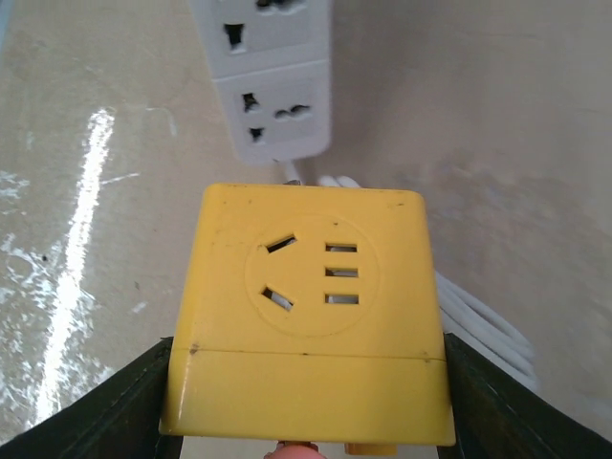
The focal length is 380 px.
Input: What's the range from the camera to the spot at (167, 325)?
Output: ~8.7 in
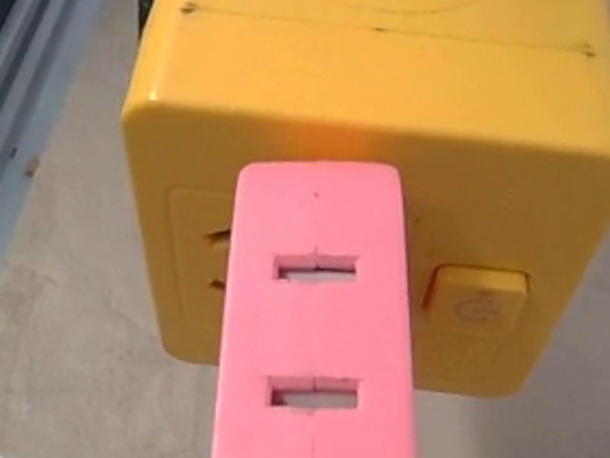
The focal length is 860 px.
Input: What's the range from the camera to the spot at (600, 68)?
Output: ~3.9 in
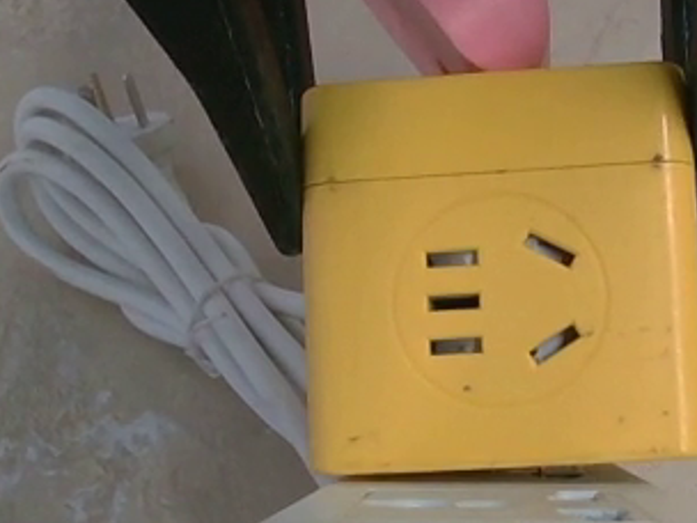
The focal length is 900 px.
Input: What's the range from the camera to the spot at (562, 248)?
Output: ~5.0 in
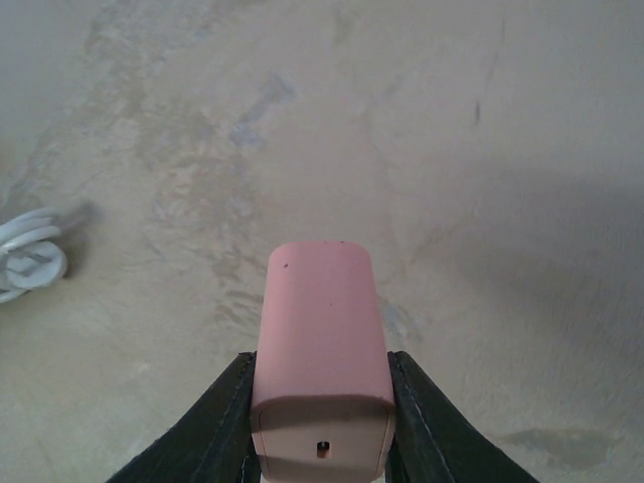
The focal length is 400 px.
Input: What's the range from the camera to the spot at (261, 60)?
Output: ~11.0 in
